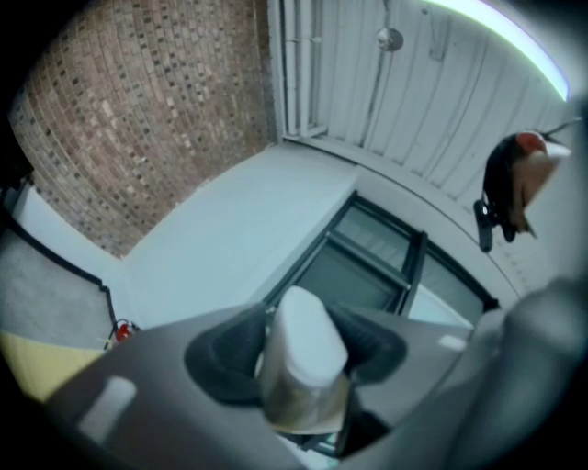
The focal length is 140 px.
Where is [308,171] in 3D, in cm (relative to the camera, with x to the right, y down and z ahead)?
(11.8, -62.9, 128.1)

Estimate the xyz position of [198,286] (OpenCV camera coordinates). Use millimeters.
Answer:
(-577, 308, 693)

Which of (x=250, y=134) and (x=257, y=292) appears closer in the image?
(x=257, y=292)

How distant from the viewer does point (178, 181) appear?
37.48 inches

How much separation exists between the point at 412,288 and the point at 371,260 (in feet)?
1.52

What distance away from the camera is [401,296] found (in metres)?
0.94

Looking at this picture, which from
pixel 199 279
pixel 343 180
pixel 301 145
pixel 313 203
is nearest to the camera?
pixel 199 279

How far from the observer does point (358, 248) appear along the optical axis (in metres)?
1.13

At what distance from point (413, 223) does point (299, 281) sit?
1.41 m

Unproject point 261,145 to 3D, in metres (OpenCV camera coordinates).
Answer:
(-0.412, -1.066, 1.445)

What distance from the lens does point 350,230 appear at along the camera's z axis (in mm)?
1443

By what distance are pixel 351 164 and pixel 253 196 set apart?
1.11 metres

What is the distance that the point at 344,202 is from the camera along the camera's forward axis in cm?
137.1

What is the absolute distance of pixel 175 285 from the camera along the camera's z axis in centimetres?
68.6

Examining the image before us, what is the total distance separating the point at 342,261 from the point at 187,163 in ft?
5.38

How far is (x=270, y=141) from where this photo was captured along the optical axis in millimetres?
1509

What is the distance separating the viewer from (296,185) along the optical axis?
45.42 inches

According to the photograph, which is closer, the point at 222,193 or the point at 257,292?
the point at 257,292

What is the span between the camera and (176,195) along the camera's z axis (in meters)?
1.00

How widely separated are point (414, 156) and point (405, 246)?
0.98 m

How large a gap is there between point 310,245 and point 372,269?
613 mm

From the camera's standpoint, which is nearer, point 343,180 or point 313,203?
point 313,203

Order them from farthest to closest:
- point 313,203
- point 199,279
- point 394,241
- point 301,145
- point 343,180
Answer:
point 301,145, point 394,241, point 343,180, point 313,203, point 199,279
